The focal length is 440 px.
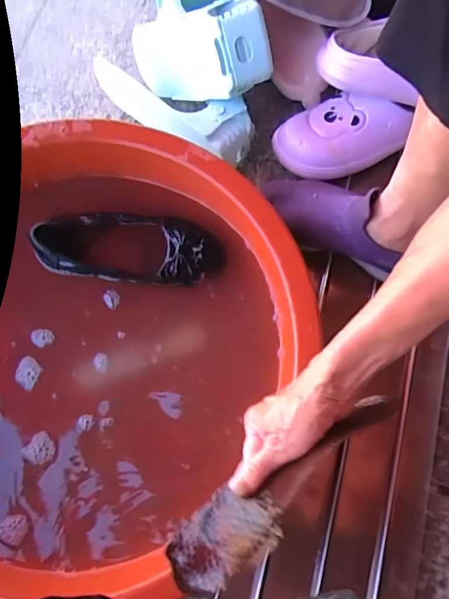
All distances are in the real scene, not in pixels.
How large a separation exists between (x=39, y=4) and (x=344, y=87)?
24.39 inches

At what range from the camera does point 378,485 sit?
84.1 centimetres

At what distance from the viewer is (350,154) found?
59.2 cm

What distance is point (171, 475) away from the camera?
0.500 m

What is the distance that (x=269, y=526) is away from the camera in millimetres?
341

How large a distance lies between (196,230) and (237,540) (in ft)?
1.160

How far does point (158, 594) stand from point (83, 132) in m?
0.497

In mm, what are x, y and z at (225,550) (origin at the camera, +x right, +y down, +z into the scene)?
(1, 195, 346)

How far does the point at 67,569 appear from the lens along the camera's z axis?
0.466m

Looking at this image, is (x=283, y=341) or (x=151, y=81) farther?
(x=151, y=81)

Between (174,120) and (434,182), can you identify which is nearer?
(434,182)

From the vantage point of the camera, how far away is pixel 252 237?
21.04 inches

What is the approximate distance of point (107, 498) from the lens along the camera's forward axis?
496 mm

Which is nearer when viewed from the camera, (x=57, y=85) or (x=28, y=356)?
(x=28, y=356)

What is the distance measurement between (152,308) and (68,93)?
0.440m

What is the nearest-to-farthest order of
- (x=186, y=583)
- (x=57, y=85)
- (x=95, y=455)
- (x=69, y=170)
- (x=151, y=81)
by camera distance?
(x=186, y=583)
(x=95, y=455)
(x=69, y=170)
(x=151, y=81)
(x=57, y=85)

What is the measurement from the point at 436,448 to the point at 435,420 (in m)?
0.036

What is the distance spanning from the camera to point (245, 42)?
20.05 inches

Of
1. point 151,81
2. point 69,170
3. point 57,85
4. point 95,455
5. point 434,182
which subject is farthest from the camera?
point 57,85

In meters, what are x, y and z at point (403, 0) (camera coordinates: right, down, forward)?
(0.129, -0.215, 0.320)

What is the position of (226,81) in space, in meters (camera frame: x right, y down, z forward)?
(0.002, -0.263, 0.535)

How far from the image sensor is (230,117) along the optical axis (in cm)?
58.1

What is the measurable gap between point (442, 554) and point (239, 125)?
0.593 m
